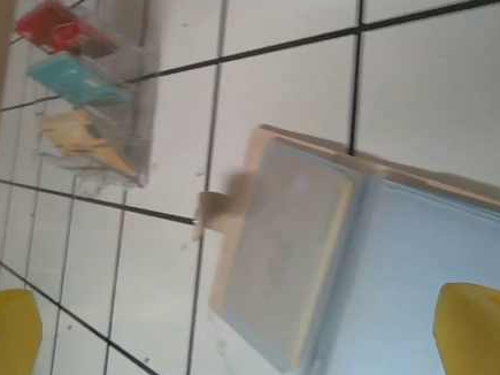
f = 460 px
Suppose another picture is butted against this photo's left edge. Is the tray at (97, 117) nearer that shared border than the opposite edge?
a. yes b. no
a. yes
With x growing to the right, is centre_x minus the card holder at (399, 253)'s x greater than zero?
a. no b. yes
a. no
